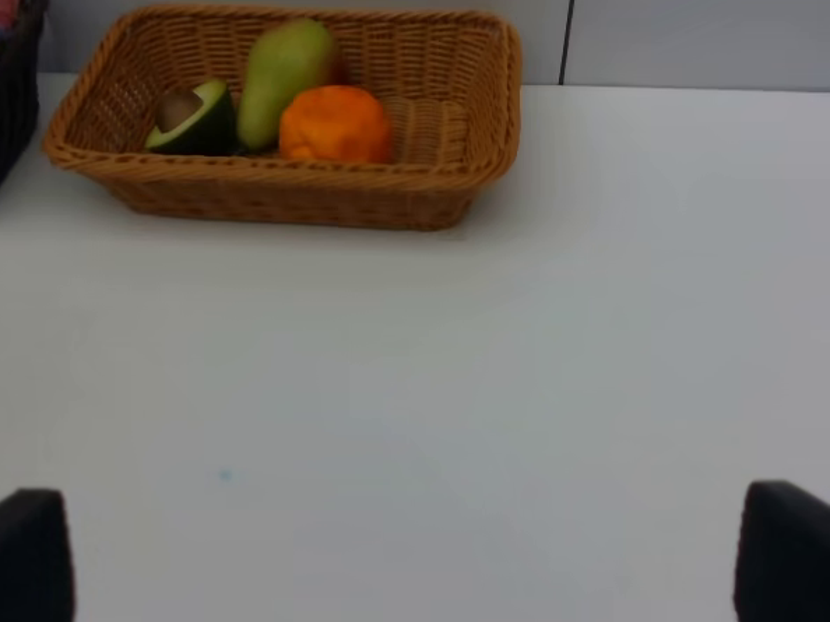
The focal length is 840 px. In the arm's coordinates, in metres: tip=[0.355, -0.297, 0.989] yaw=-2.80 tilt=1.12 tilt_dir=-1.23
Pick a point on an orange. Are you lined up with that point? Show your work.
Orange: at (341, 123)
Going straight down, the gripper lands: below the picture
Error right in the picture ~ -0.028 m
Error up in the picture ~ 0.388 m
Picture right, in the arm's axes = (cos(yaw), sin(yaw)) = (cos(-2.80), sin(-2.80)) = (-0.942, -0.335)
Picture up, in the arm's axes = (-sin(yaw), cos(yaw)) = (0.335, -0.942)
Move = error right * picture right + error up * picture up = -0.028 * (-0.942, -0.335) + 0.388 * (0.335, -0.942) = (0.156, -0.356) m
Target = tip + move = (0.355, -0.297) + (0.156, -0.356) = (0.511, -0.653) m
Length of the move = sqrt(0.156**2 + (-0.356)**2) = 0.389 m
Lined up (within 0.02 m)? 0.389 >= 0.02, so no
